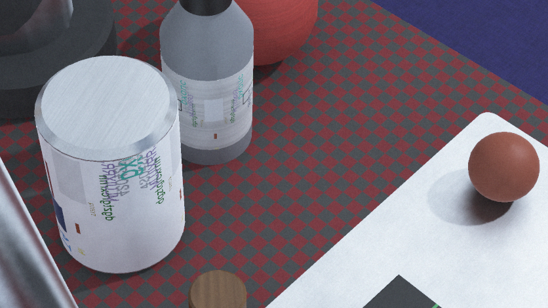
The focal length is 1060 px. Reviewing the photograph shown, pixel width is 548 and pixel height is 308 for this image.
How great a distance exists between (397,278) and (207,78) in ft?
0.510

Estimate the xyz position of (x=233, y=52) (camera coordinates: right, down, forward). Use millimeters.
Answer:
(-23, -57, 600)

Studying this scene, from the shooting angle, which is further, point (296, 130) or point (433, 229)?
point (296, 130)

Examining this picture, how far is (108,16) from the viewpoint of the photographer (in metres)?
0.701

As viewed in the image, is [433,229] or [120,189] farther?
[433,229]

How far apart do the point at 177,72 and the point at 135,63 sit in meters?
0.046

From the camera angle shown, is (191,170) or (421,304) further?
(191,170)

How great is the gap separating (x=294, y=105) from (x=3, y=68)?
0.187 m

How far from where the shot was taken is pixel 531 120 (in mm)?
698

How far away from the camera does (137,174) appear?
54.5 cm

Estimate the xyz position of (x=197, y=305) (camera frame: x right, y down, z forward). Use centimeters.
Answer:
(-3.9, 7.8, 54.7)

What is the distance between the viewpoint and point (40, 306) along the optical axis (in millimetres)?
325

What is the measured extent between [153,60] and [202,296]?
0.739ft

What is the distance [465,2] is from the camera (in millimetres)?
1779

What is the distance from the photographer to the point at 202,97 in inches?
24.35

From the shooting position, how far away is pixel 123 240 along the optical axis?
0.583 metres

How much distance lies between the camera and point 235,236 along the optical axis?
2.073ft
